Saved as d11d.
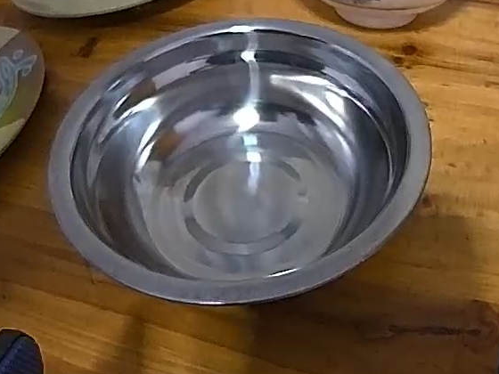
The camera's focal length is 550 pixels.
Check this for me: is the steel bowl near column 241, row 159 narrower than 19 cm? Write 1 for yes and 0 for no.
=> 1
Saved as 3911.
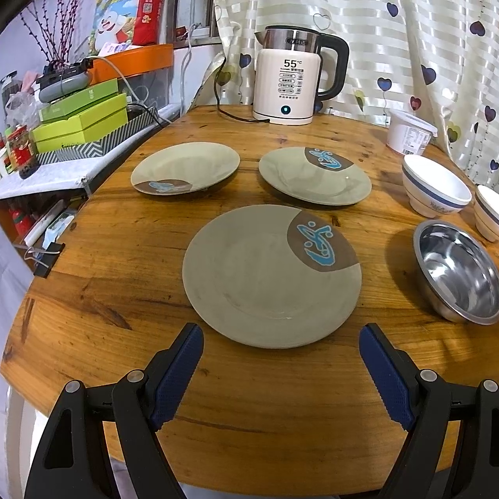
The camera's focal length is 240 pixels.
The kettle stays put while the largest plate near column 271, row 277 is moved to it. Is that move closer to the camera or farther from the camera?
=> Farther.
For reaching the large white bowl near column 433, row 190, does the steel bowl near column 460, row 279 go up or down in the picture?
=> Up.
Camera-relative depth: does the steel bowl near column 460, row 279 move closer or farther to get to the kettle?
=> Farther.
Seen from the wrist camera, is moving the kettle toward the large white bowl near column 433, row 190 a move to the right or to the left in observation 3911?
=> Right.
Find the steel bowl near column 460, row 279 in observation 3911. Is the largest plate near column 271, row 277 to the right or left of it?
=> Left.
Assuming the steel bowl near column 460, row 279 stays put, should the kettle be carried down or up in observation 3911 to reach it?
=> Down.
